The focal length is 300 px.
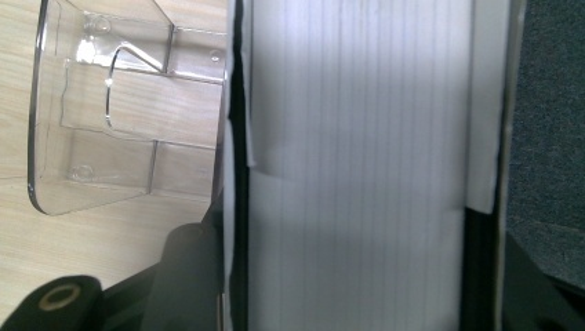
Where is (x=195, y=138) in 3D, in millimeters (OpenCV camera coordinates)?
(-81, -22, 252)

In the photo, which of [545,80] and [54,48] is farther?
[545,80]

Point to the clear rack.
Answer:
[104, 117]

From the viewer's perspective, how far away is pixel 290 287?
65 mm

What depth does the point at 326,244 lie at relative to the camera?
2.50 inches

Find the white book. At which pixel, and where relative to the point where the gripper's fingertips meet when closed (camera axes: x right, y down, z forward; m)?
[358,166], offset (0.005, -0.006, -0.050)

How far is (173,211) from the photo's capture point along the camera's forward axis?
0.255m

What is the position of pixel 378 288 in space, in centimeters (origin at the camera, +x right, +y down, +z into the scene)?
(1.8, 2.6, 6.3)

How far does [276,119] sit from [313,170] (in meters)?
0.013

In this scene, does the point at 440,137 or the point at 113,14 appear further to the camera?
the point at 113,14

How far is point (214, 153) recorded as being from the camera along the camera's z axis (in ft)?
0.829

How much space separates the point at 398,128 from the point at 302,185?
23 mm

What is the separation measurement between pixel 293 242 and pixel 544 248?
1180 millimetres

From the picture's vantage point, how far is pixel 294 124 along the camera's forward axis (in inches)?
2.46

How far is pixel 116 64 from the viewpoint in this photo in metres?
0.249

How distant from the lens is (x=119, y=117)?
25.1 cm

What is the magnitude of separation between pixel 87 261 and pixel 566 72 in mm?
1239

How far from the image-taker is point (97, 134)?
0.251 meters
